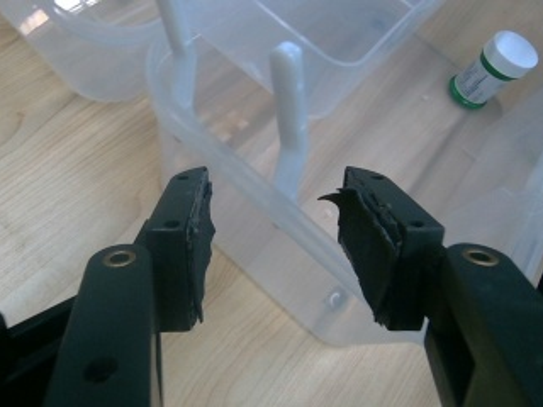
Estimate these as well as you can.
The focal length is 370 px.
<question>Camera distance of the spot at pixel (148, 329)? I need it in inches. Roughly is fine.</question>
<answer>2in.</answer>
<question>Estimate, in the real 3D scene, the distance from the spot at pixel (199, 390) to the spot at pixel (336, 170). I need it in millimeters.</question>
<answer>178mm.</answer>
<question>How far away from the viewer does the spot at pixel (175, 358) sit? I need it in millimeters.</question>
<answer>202mm.</answer>
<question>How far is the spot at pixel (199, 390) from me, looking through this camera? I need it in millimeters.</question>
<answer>200mm.</answer>
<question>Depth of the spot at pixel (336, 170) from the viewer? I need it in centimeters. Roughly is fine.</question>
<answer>28cm.</answer>
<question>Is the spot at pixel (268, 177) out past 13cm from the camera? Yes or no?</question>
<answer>Yes.</answer>
